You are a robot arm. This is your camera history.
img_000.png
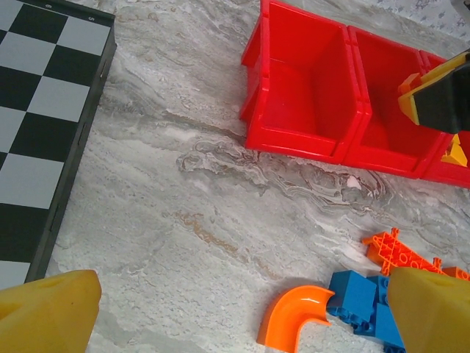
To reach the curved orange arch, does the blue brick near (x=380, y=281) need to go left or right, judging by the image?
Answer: Left.
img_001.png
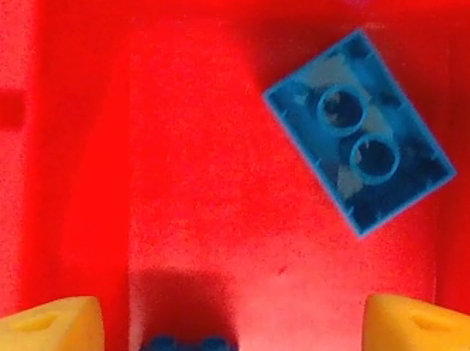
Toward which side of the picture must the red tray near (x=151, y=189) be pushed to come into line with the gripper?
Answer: Right.
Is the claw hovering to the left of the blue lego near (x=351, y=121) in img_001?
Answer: Yes.
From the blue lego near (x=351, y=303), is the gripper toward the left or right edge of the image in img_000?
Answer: Left.
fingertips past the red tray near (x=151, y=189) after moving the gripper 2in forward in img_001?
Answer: No.
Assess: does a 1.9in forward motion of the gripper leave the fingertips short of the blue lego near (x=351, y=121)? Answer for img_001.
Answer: Yes.
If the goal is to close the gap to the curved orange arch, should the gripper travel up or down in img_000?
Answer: Down.
